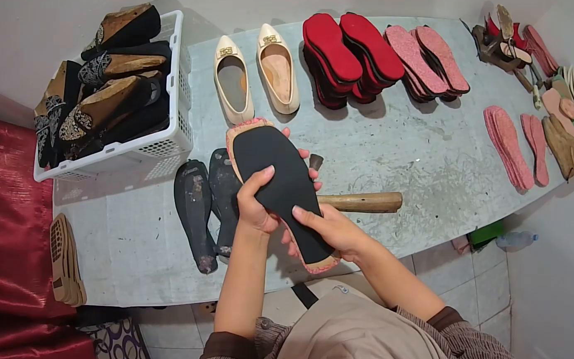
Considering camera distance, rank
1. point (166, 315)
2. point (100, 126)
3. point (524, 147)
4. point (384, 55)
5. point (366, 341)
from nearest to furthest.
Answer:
point (366, 341) → point (100, 126) → point (384, 55) → point (524, 147) → point (166, 315)

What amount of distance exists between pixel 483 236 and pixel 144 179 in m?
1.616

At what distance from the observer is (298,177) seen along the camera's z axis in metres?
0.329

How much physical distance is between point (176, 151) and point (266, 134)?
334 mm

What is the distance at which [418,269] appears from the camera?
1.158 metres

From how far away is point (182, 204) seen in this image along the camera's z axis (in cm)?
52.0

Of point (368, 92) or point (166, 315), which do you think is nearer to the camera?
point (368, 92)

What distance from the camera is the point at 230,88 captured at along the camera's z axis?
557 mm

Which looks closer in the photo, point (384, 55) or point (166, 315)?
point (384, 55)

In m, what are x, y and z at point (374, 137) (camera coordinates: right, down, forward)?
(0.201, -0.098, 0.558)

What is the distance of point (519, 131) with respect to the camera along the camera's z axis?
1.782 ft

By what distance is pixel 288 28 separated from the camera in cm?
66.1

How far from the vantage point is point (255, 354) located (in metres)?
0.304

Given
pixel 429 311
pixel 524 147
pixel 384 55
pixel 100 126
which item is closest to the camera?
pixel 429 311

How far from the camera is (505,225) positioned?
105.5 cm

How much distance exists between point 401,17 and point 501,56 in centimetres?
39.3

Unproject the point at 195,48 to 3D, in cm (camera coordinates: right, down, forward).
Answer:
(-26.4, -36.6, 61.9)

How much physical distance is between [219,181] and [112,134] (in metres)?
0.260

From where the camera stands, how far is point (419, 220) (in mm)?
507

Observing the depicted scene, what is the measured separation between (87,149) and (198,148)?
0.269 meters

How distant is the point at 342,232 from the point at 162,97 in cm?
41.6

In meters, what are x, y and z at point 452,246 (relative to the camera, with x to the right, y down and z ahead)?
(0.882, 0.369, 1.128)

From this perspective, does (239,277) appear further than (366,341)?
Yes
